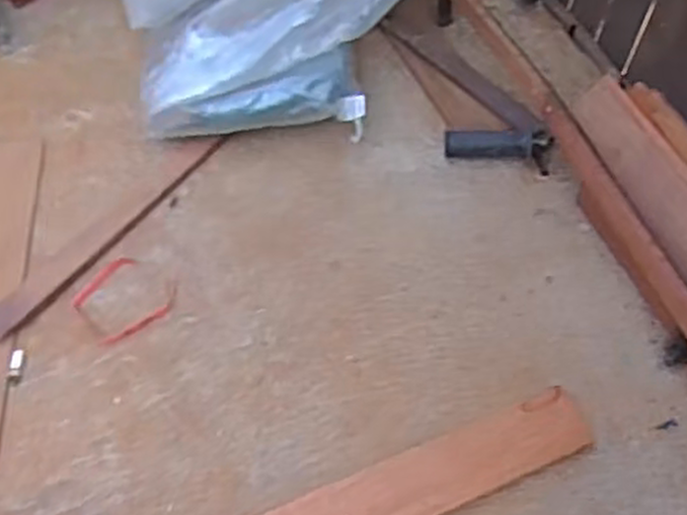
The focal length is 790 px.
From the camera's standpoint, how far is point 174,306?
2.785ft

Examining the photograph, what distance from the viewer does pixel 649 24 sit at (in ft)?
3.276

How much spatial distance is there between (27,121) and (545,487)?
29.44 inches

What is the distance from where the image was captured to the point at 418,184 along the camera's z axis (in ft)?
3.093

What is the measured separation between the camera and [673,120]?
0.854 meters

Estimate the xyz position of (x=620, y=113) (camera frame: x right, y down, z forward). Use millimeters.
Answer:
(324, -168, 876)

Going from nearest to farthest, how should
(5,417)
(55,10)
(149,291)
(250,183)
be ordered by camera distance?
(5,417)
(149,291)
(250,183)
(55,10)

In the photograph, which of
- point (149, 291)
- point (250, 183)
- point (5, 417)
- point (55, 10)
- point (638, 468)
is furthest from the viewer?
point (55, 10)

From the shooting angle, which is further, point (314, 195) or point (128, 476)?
point (314, 195)

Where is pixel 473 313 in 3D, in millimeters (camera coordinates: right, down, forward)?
(138, 59, 826)

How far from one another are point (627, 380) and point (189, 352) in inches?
17.11

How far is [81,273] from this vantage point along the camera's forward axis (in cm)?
88.4

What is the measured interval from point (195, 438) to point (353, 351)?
0.164 meters

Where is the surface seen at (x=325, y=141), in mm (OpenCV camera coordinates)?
(-20, -143, 979)

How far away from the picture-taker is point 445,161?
968 mm

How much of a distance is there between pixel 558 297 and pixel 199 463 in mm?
390

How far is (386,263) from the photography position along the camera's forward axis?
0.873 meters

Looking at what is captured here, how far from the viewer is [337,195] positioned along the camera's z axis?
93.2 centimetres

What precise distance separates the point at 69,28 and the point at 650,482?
0.946 meters

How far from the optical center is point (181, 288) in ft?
2.825

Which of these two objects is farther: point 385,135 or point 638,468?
point 385,135

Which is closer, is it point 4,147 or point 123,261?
point 123,261

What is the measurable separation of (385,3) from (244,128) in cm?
24.3
